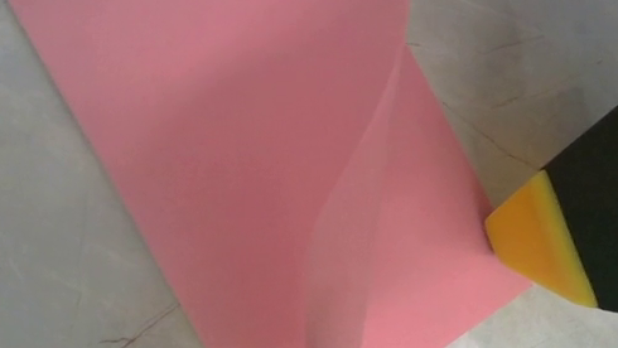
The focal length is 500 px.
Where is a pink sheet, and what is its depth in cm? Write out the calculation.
Position in the image: (220, 43)
Endpoints: (111, 178), (406, 9)
Size in pixels = √((406 − 111)² + (178 − 9)²) = 340 px
True size ≈ 10.0 cm
Depth = focal length × true size ÷ size in pixels = 500 × 10.0 ÷ 340 = 14.7 cm
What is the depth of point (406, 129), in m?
0.15
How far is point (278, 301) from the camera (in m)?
0.14
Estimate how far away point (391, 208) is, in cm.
14.6
